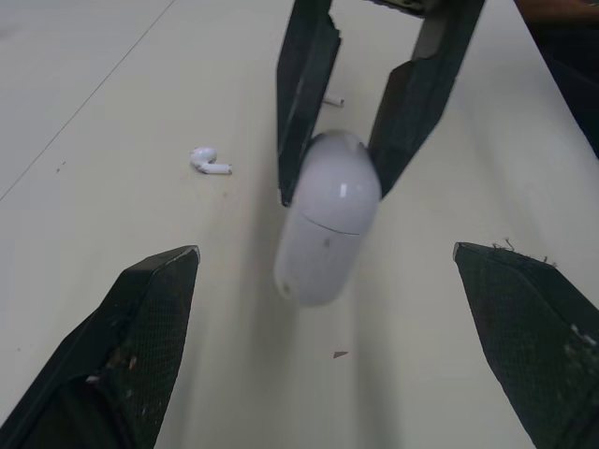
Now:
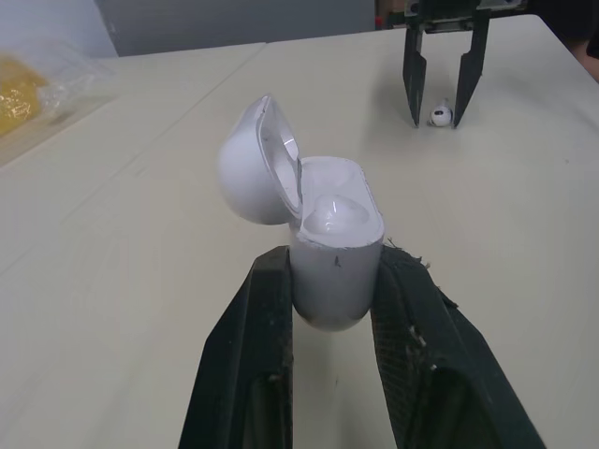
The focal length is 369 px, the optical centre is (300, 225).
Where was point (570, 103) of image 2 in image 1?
[519, 87]
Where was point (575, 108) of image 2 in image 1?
[523, 95]
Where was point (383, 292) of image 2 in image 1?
on the gripper
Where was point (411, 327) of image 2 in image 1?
on the gripper
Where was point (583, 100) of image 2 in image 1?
[531, 85]
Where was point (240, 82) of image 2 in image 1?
[169, 25]
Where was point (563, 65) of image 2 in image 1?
[514, 36]
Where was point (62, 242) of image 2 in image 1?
out of view
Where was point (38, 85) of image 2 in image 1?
out of view
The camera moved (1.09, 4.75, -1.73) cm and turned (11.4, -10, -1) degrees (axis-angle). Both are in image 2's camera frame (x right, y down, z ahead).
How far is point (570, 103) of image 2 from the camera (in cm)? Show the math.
Same point in image 1: (519, 87)
Lens distortion: too large to triangulate
Estimated depth ≈ 29.2 cm
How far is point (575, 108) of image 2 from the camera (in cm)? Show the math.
Same point in image 1: (523, 95)
Lens distortion: small
Without the rotation = (523, 95) rotated by (-11.4, 10, 1) degrees = (609, 167)
Disparity in y = 167 − 108 = 59 px
Pixels from centre = 167 − 225 = -58 px
Depth = (focal length × move down − pixels from centre × move ahead) / disparity = (369 × 4.75 − (-58) × (-1.73)) / 59 = (1752.75 − 100.34) / 59 = 1652.41 / 59 = 28.0 cm
